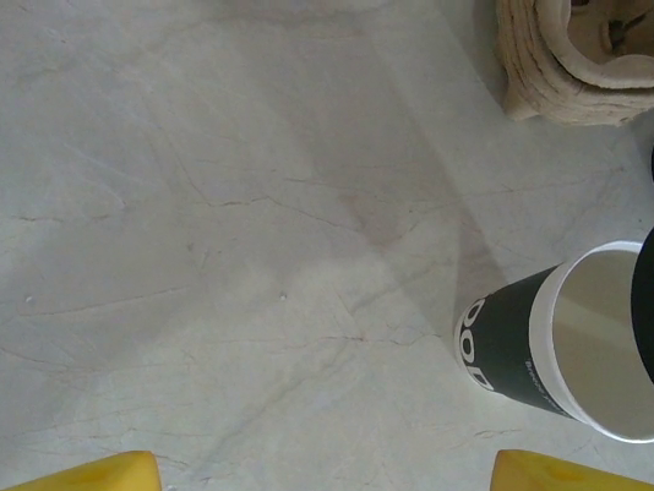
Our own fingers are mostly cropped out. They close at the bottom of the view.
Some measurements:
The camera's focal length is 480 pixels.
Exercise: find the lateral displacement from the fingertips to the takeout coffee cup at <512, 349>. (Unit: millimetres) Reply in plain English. 92 millimetres right, roughly.
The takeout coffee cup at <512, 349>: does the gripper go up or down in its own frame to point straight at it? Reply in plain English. It's down in the gripper's frame.
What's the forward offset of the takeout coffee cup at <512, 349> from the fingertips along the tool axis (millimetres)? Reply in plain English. About 128 millimetres along the axis.
